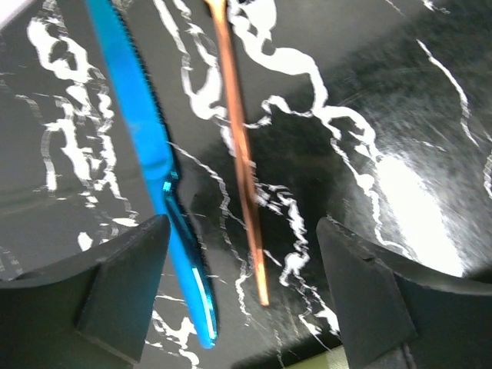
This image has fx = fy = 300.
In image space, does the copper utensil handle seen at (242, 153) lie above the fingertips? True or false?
true
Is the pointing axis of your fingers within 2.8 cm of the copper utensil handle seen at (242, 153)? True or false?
true
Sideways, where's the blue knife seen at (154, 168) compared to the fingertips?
5.0 cm to the left
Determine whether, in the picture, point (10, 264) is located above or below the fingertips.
below
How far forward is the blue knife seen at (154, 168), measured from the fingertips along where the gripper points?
about 3.4 cm
